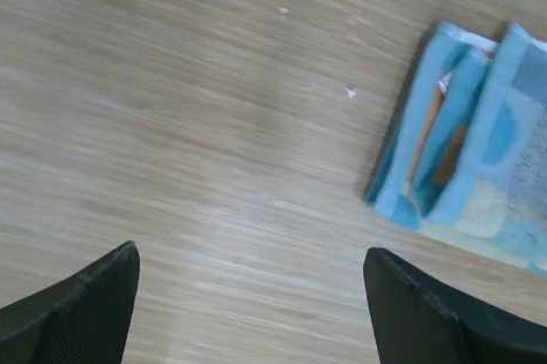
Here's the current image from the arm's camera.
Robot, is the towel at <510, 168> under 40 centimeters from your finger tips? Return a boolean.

true

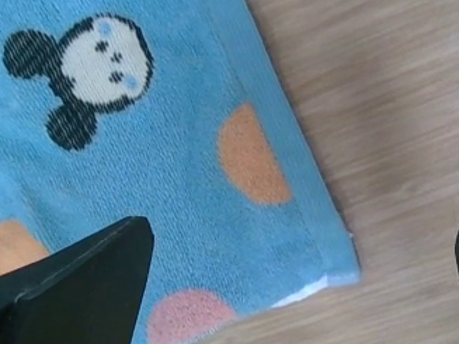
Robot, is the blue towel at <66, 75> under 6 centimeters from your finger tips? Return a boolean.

false

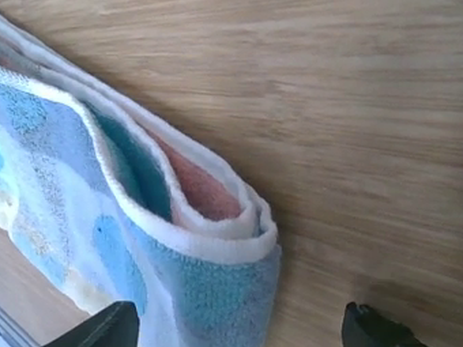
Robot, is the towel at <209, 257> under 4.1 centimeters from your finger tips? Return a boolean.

true

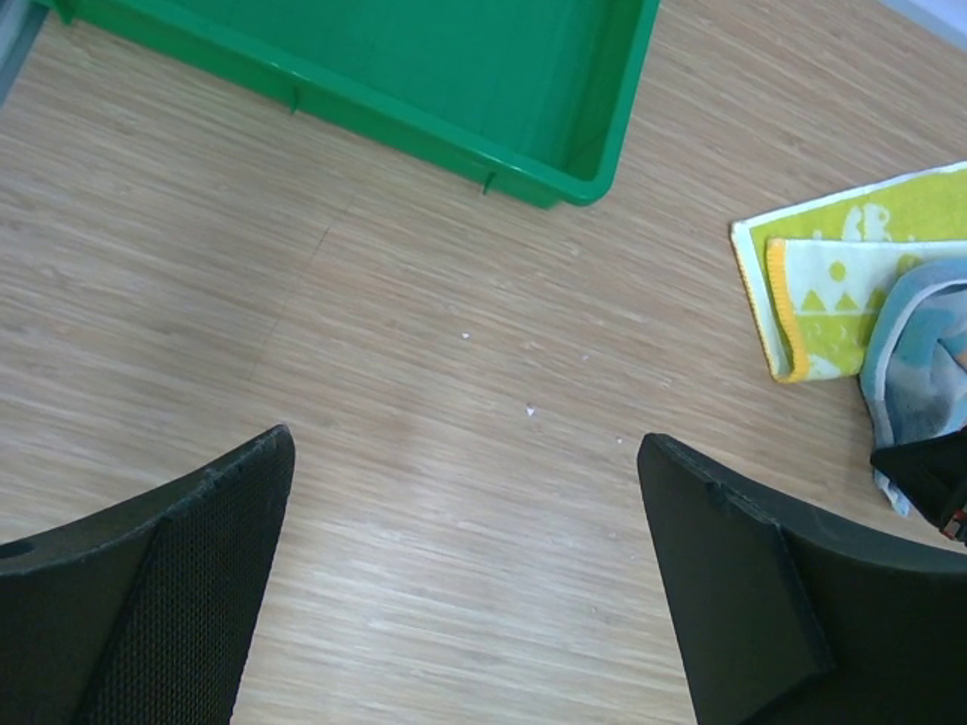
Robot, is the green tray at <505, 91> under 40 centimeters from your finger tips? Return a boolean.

true

